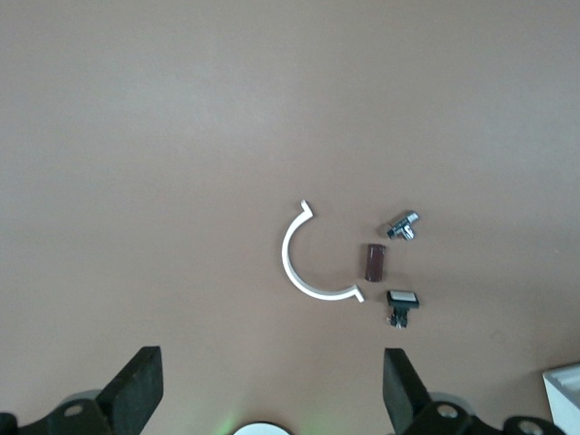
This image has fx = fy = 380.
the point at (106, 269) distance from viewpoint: 70 cm
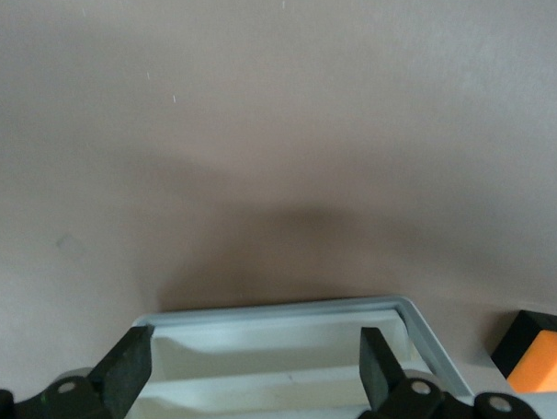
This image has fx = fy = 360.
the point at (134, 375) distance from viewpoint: 13 cm
